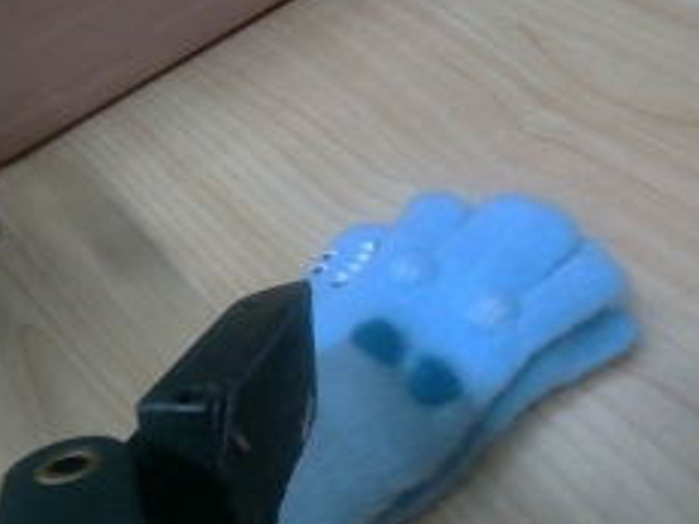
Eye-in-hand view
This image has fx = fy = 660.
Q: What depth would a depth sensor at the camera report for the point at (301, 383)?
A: About 9.5 cm.
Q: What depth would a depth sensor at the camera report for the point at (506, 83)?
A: About 26.1 cm.
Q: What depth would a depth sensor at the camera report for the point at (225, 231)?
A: About 24.9 cm.
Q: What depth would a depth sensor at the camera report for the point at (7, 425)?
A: About 22.0 cm.
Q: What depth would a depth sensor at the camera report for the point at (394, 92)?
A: About 27.4 cm.
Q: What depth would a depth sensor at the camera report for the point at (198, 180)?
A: About 26.9 cm.
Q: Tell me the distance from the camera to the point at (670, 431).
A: About 16.2 cm.
